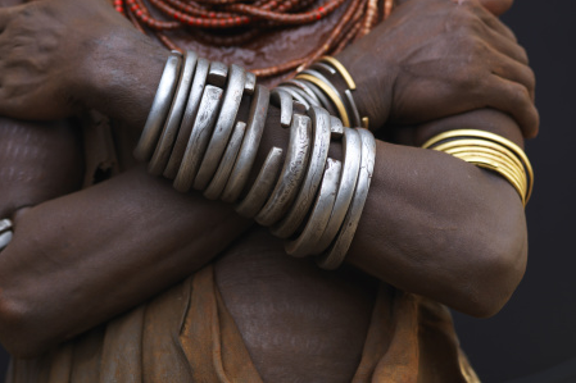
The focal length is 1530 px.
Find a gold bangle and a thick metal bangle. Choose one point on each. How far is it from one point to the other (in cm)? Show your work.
Gold bangle: at (489, 137), depth ≈ 96.8 cm
Thick metal bangle: at (355, 206), depth ≈ 91.9 cm
Difference in the image plane ≈ 9.8 cm
Depth difference = 96.8 - 91.9 = 4.9 cm
Total distance = √(difference in the image plane² + depth difference²) = √(9.8² + 4.9²) = 11.0 cm
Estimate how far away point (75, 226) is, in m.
0.97
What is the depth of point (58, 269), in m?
0.96
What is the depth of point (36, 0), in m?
1.01
